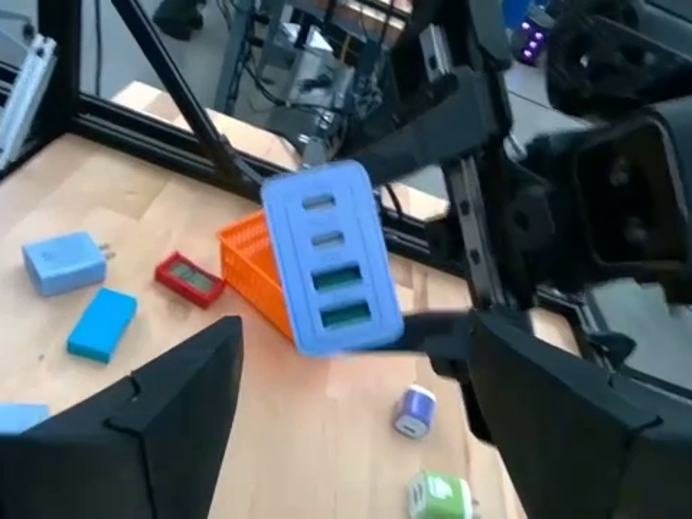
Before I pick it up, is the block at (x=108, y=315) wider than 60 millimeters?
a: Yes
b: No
b

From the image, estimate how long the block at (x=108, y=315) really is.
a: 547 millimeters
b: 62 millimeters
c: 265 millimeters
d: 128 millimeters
b

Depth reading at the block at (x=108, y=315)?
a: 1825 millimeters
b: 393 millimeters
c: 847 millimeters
b

